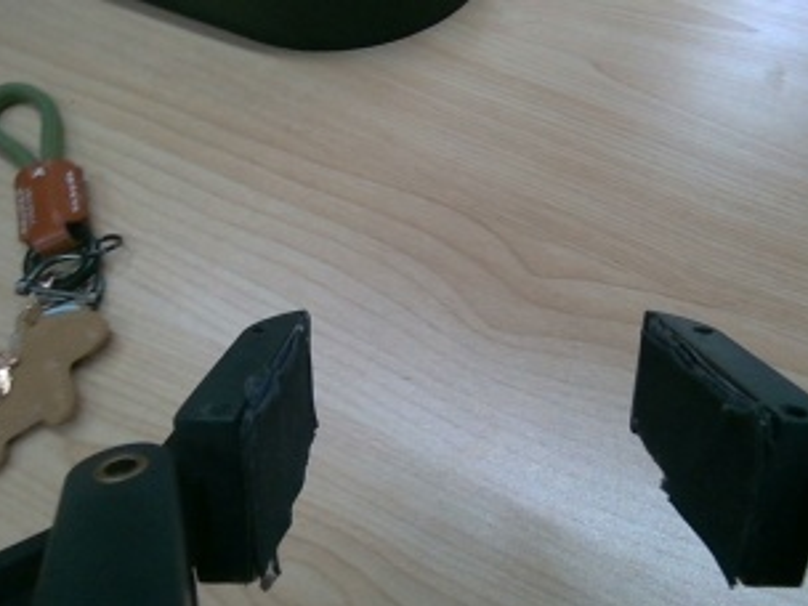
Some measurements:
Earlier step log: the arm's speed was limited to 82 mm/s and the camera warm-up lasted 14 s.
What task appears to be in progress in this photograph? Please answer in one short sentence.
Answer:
The task may involve picking up an item such as the keychain, although the photograph does not make this certain.
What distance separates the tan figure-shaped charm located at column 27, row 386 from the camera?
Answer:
I'd estimate 18.4 cm.
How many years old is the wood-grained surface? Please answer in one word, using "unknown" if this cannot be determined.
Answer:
Unknown
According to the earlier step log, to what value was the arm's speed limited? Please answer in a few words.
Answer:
82 mm/s
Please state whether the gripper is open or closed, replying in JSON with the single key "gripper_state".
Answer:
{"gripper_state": "open"}
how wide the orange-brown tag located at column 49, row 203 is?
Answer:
Approximately 2.6 cm.
